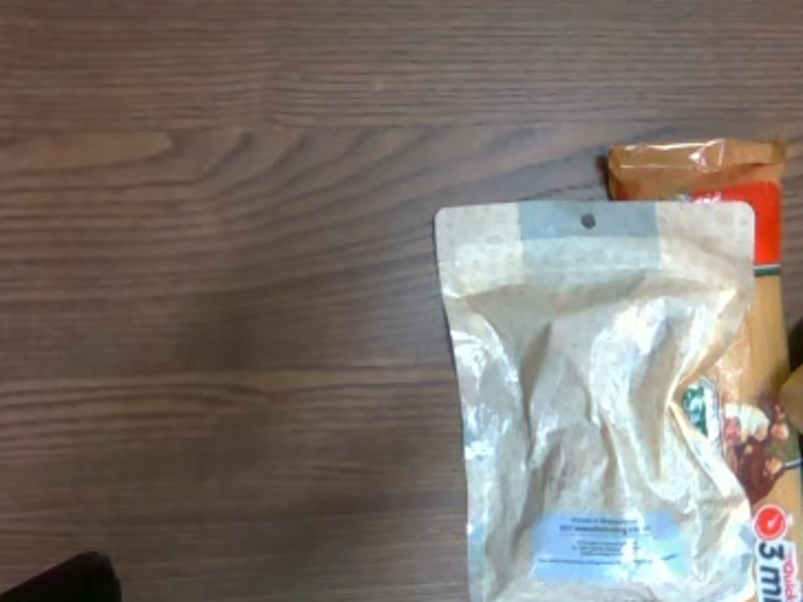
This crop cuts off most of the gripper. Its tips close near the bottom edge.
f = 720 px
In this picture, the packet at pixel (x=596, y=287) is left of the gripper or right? right
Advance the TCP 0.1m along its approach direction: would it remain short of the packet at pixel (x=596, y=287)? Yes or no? yes
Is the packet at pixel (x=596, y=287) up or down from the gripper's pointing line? down
